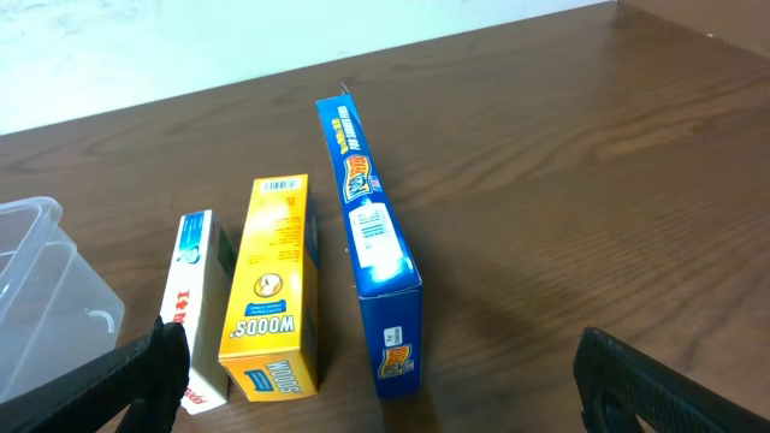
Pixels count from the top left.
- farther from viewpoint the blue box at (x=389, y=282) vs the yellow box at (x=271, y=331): The yellow box.
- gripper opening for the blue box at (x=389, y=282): 0.024 metres.
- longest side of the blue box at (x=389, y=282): 0.192 metres.
